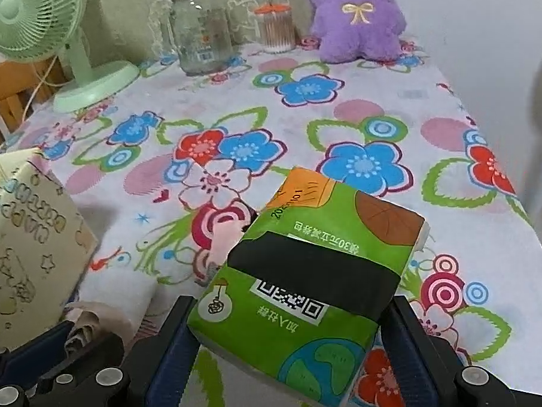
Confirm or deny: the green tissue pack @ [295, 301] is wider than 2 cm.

Yes.

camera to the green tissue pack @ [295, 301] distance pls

~105 mm.

